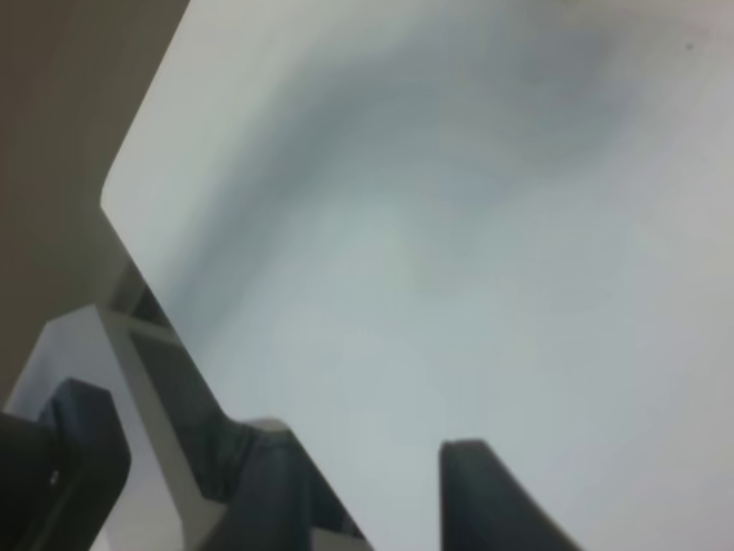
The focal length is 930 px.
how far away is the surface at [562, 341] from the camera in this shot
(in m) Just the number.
0.296

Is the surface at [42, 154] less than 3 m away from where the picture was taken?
yes

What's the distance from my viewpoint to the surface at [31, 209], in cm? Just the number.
171.8

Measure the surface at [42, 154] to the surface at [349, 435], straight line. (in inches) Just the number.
56.2

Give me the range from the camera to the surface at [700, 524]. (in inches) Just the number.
4.4

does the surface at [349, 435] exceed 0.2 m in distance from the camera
yes

